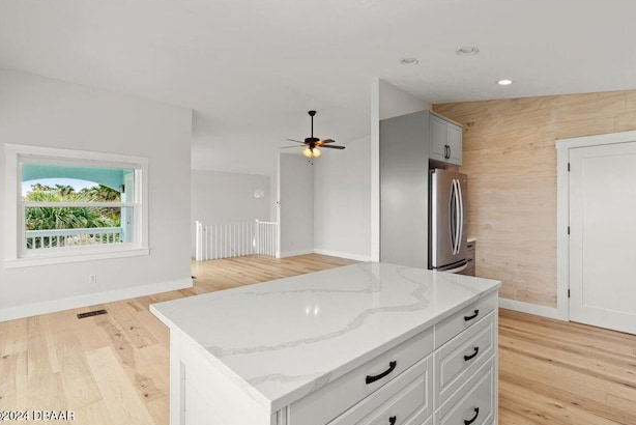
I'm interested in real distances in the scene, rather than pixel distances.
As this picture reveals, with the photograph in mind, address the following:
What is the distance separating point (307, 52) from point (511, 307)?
12.6 ft

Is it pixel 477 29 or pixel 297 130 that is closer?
pixel 477 29

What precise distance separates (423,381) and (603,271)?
11.4ft

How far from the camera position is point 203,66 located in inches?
138

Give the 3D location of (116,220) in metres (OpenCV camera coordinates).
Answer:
(-2.82, 0.11, 4.52)

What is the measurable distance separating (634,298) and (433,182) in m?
2.35

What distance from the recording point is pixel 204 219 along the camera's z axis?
29.0ft

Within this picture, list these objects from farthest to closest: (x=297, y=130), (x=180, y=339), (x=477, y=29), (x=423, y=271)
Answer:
(x=297, y=130) > (x=477, y=29) > (x=423, y=271) > (x=180, y=339)

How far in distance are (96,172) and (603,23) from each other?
538 centimetres

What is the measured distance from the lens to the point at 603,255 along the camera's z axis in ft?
11.2

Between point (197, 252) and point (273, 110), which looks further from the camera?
point (197, 252)

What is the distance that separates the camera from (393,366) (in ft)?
3.47

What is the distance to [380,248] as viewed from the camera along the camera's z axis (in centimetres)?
379

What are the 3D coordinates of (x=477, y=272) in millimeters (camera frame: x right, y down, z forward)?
(2144, 802, 4276)

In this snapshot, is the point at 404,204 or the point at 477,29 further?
the point at 404,204

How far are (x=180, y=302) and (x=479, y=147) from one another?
4154 mm

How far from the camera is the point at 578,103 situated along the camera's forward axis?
3521 millimetres

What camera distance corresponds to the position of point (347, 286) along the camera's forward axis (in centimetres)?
167

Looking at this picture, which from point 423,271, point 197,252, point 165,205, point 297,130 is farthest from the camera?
point 197,252

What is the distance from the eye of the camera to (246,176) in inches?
377

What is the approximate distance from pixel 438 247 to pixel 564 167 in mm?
1788

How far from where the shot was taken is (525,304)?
389 cm

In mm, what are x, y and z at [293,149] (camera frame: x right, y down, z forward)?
(-586, -1525, 7806)
